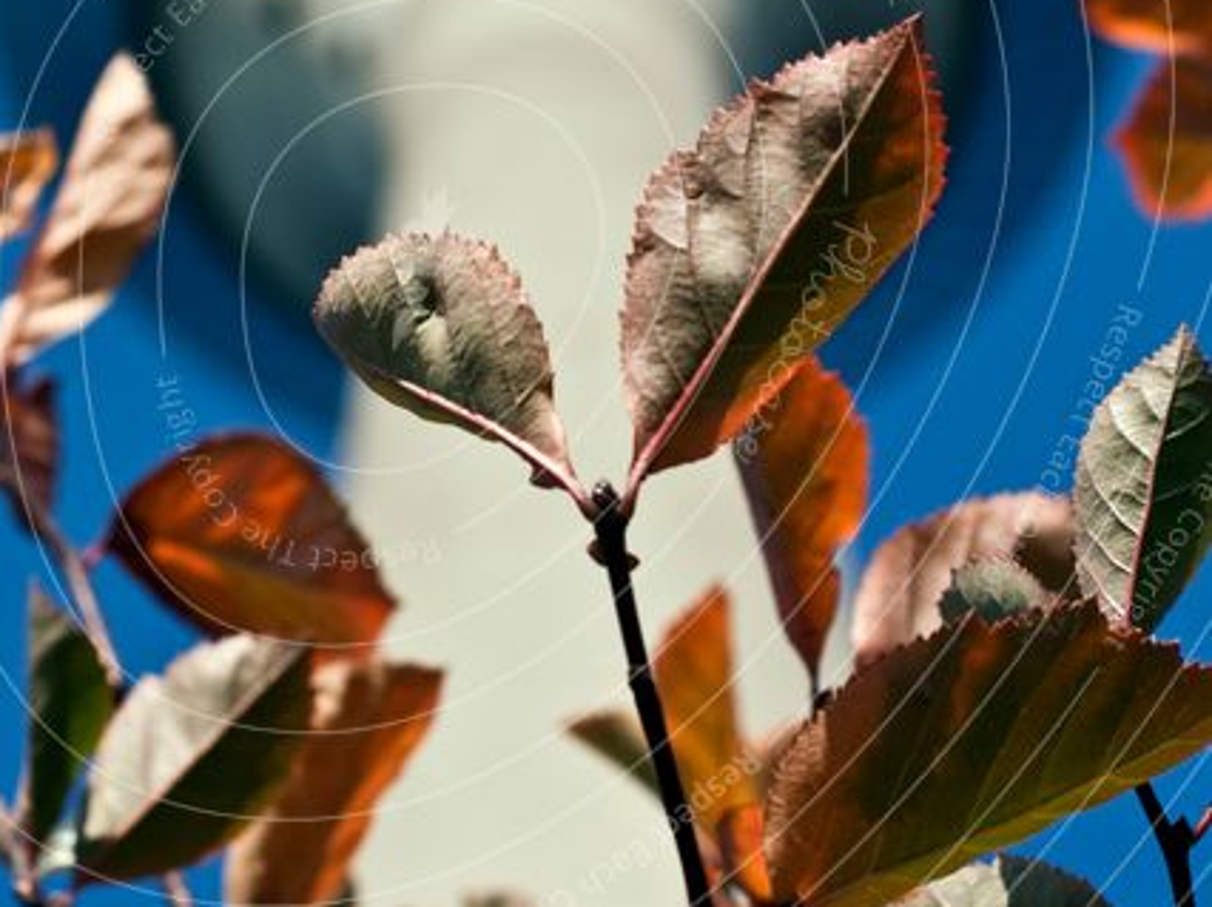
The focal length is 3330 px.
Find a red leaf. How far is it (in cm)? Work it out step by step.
Position in the image: (806, 498)
Edges: (809, 362), (812, 683)
Size in pixels = √((812 − 809)² + (683 − 362)²) = 321 px
Actual size ≈ 3.7 cm
Depth = focal length × actual size ÷ size in pixels = 3330 × 3.7 ÷ 321 = 38.4 cm
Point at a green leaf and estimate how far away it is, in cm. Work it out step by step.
Position in the image: (775, 237)
Edges: (627, 498), (917, 27)
Size in pixels = √((917 − 627)² + (498 − 27)²) = 553 px
Actual size ≈ 5.7 cm
Depth = focal length × actual size ÷ size in pixels = 3330 × 5.7 ÷ 553 = 34.3 cm
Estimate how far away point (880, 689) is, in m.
0.345
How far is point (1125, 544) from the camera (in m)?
0.360
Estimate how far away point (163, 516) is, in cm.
45.9
